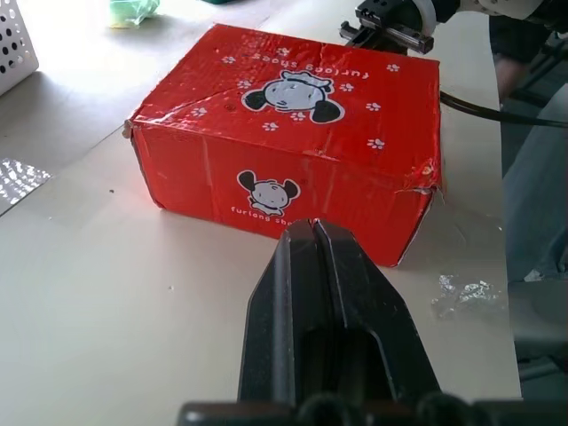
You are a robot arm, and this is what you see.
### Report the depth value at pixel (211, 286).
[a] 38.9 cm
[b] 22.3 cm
[b]

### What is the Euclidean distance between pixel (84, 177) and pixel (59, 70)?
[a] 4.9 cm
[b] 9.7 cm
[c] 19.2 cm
[c]

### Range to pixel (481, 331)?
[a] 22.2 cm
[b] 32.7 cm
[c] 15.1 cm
[a]

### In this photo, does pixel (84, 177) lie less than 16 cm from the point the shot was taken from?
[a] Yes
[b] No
[b]

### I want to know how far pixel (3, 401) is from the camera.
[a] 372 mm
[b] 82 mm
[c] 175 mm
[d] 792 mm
[c]

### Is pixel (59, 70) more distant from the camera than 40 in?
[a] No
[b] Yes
[a]

